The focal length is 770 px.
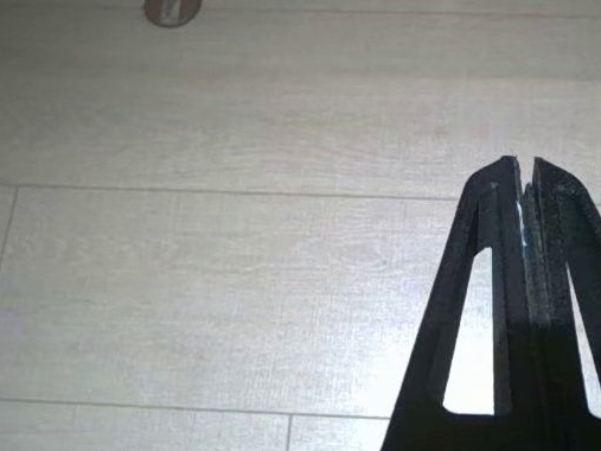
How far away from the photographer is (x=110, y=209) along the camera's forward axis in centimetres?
76.9

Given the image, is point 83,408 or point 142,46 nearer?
point 83,408

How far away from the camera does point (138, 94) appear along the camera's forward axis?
2.626 feet

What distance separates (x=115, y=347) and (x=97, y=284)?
2.47 inches

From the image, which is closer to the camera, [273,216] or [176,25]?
[273,216]

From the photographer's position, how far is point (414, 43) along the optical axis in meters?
0.755

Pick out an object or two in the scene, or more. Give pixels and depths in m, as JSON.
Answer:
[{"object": "floor", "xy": [50, 281], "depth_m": 0.759}]

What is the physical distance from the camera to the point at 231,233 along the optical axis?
73.4 cm

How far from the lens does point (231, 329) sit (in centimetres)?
70.5

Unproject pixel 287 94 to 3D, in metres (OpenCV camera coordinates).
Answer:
(-0.010, -0.128, 0.767)

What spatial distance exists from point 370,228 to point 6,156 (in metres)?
0.366

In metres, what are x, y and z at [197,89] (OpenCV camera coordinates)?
(-0.097, -0.134, 0.789)

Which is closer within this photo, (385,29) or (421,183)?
(421,183)

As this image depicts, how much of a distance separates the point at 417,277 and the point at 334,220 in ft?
0.310

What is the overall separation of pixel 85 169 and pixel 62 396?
214 mm

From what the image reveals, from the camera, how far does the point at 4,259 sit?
77.7 centimetres

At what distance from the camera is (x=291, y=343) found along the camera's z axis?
68.9 centimetres

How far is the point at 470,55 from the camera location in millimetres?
737
